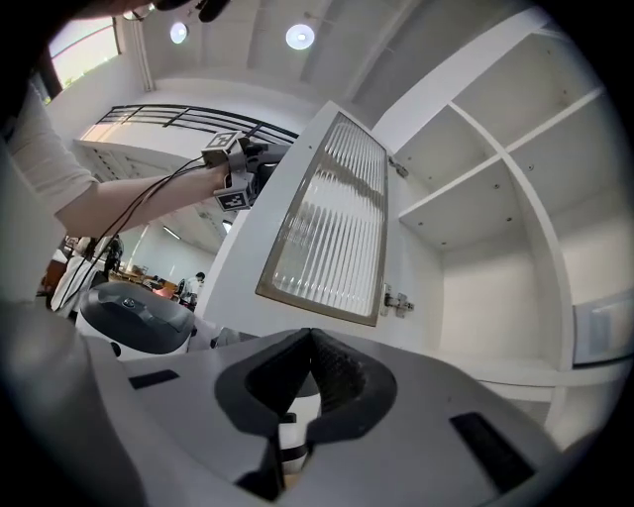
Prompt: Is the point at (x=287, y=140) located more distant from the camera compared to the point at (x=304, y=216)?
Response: yes

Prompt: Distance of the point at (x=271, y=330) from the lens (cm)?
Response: 19.2 centimetres

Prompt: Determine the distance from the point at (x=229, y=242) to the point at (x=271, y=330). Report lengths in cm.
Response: 116.9 centimetres

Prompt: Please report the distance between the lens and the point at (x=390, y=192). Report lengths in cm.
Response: 37.4 centimetres

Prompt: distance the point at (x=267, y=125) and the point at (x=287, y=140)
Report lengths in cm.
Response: 40.0 centimetres

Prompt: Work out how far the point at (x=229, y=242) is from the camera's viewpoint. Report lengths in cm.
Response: 113.8 centimetres

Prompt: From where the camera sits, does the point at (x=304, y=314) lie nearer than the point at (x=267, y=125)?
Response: yes

